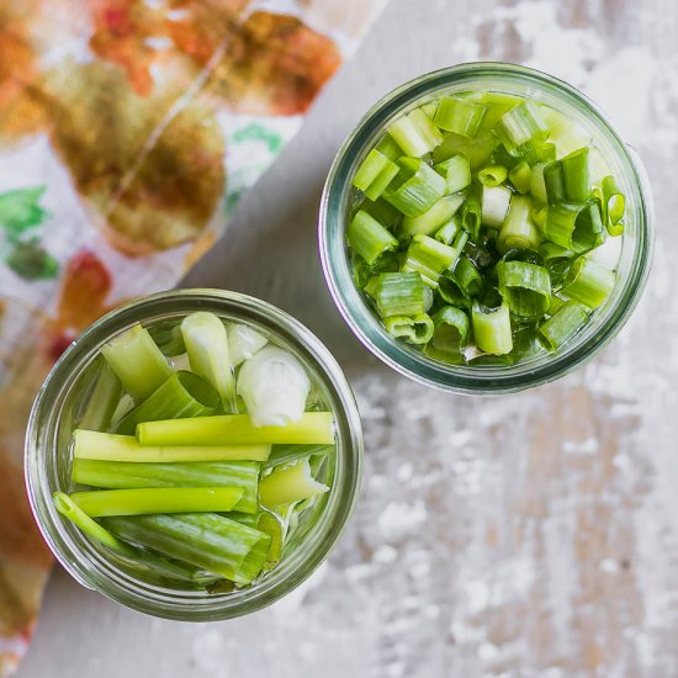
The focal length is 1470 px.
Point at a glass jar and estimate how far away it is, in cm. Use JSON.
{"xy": [57, 457], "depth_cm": 36.5}
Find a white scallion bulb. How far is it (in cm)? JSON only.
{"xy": [274, 387], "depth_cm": 35.4}
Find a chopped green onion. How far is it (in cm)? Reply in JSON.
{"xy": [236, 432], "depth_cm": 35.1}
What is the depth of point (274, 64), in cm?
41.1
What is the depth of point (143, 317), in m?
0.364
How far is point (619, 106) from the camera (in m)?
0.420
